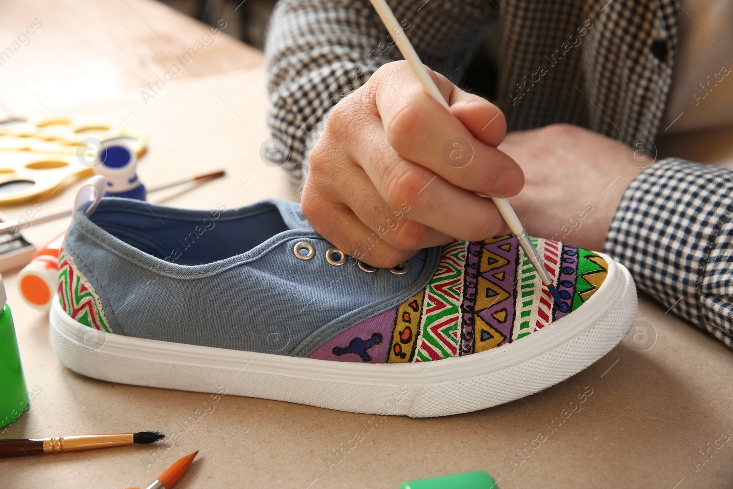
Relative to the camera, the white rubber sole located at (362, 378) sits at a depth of 32.1 cm.
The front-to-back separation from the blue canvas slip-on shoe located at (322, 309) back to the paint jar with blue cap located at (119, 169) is 11.3 cm.
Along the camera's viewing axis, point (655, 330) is 36.7 cm out.
